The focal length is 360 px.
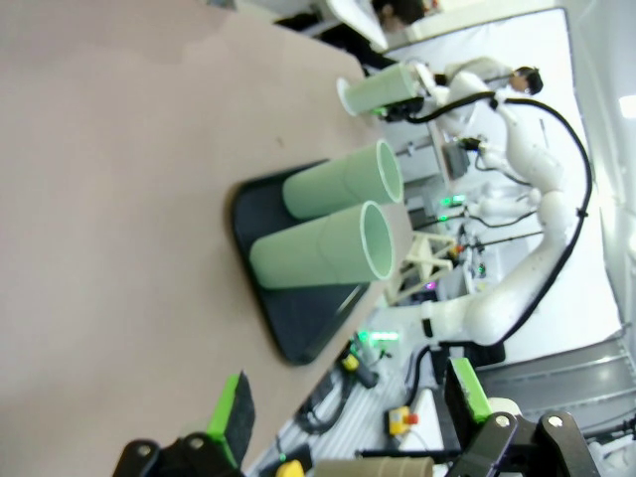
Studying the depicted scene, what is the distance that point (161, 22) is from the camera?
1.203 feet

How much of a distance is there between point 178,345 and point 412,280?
94.53 inches

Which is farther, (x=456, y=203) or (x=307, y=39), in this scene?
(x=456, y=203)

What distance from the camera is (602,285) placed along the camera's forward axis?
9.475 ft

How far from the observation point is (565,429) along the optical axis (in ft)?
0.263

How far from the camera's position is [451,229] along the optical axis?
7.837ft

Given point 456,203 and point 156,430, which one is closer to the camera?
point 156,430

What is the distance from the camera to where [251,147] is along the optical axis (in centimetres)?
48.9

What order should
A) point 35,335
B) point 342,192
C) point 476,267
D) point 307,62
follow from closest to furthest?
point 35,335
point 342,192
point 307,62
point 476,267

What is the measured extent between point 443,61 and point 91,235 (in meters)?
2.927

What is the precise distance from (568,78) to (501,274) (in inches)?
79.35

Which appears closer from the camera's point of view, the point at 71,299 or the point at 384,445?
the point at 71,299

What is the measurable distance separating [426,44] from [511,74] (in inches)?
34.70

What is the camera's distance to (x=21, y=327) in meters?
0.201

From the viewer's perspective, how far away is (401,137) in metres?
2.823

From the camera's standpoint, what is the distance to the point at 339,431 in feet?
2.665

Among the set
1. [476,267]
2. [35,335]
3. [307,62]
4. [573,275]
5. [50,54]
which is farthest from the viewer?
[573,275]

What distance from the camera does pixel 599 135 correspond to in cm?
293.7

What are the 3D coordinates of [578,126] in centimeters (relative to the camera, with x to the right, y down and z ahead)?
(259.1, -117.4, 280.6)

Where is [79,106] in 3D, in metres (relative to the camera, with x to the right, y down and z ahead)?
(-0.223, -0.129, 0.270)

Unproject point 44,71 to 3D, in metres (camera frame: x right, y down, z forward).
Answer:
(-0.251, -0.159, 0.234)

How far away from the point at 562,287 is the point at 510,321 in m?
2.874

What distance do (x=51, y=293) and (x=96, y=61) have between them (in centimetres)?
23.3
